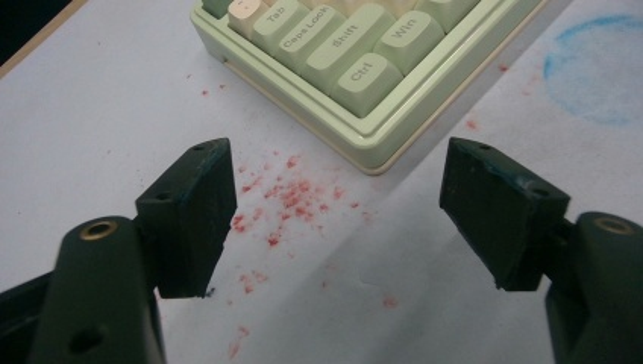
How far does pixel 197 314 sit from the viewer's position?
0.13 metres

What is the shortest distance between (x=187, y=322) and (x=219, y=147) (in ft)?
0.27

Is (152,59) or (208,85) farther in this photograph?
(152,59)

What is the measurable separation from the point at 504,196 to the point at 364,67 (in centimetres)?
6.9

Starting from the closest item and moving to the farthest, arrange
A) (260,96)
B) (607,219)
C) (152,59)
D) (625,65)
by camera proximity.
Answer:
1. (607,219)
2. (625,65)
3. (260,96)
4. (152,59)

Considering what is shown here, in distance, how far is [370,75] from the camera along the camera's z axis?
0.12 metres

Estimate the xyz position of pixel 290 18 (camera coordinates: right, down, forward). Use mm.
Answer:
(-14, -73, 144)

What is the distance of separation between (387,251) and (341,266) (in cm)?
1.8

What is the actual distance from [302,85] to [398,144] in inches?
1.80

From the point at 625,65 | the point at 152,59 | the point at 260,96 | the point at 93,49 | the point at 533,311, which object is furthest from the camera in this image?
the point at 93,49

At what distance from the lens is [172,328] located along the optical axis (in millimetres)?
135

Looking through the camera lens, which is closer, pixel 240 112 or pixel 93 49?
pixel 240 112

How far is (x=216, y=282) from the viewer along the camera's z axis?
13.7cm

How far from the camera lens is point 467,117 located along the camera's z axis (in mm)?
130

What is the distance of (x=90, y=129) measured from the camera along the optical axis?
0.713 ft

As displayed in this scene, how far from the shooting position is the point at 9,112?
26.8 cm

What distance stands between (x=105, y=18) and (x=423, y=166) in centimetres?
30.5

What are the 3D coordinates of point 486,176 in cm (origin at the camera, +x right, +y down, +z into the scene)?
(4.2, -0.2, 8.4)

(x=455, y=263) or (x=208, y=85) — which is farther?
(x=208, y=85)

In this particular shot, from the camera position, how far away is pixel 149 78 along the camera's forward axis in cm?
21.9

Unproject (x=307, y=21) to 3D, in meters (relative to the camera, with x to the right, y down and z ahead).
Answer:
(-0.007, -0.070, 0.140)

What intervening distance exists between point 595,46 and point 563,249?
101 millimetres

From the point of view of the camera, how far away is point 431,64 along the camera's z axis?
0.394 ft
